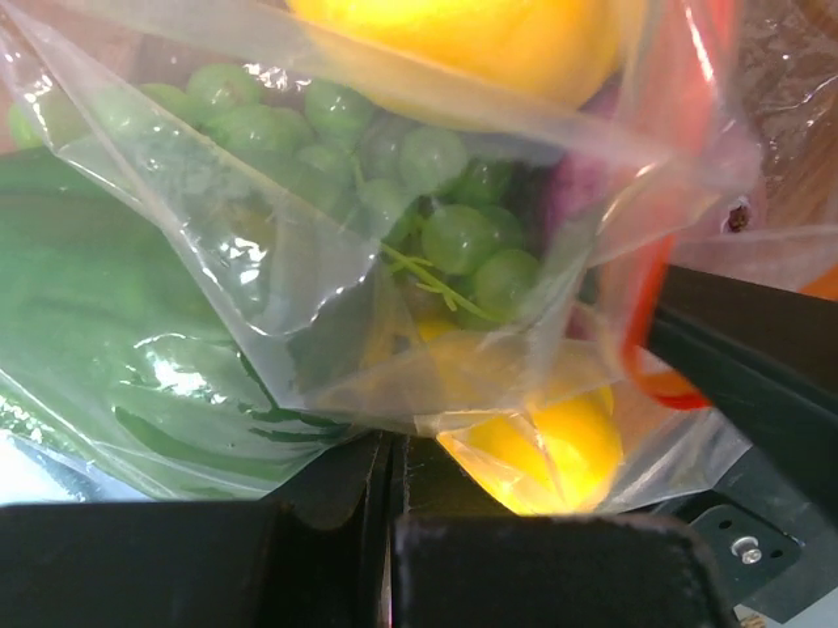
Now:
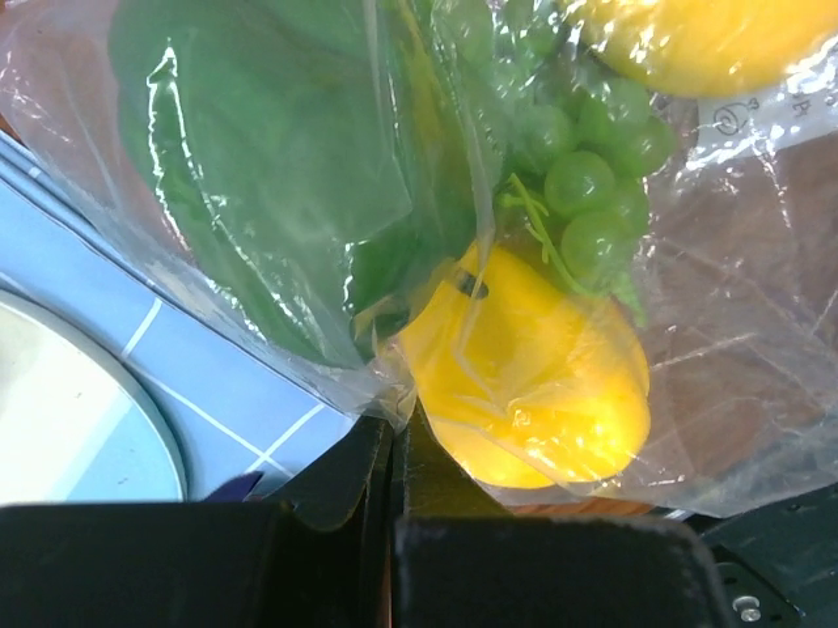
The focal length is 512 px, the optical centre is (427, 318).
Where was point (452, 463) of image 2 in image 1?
on the gripper
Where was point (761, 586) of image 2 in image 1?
[756, 524]
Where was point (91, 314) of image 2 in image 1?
out of view
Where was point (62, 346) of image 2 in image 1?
out of view
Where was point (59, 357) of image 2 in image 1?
out of view
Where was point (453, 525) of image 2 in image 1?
on the gripper
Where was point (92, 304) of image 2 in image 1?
out of view
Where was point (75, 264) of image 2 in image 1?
out of view
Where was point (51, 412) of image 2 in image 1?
out of view
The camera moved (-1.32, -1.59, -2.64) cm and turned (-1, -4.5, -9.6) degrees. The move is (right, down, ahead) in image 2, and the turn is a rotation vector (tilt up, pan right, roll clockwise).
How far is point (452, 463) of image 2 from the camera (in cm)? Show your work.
Match in image 1: it moves with the camera, so can't triangulate
Depth by eye ~ 9.2 cm
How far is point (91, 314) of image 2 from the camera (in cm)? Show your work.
Match in image 1: out of view, so can't triangulate
Depth by eye ~ 22.3 cm
